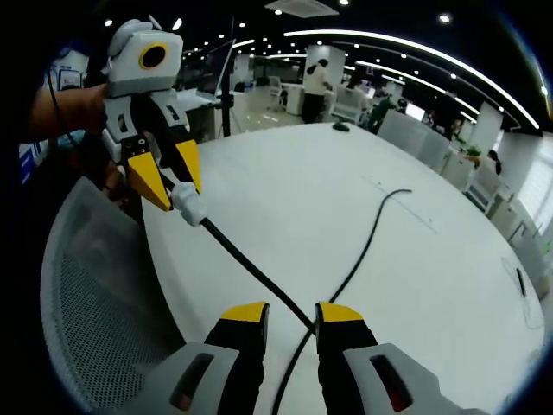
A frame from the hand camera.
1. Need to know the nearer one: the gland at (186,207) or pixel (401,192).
Should be the gland at (186,207).
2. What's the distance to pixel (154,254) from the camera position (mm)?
Around 255 mm.
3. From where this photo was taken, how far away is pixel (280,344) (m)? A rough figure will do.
0.19 m.
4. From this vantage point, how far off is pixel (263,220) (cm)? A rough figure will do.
I'd estimate 35 cm.
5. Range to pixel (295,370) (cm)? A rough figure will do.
Somewhere near 17 cm.
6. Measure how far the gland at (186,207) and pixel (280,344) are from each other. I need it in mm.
roughly 199 mm
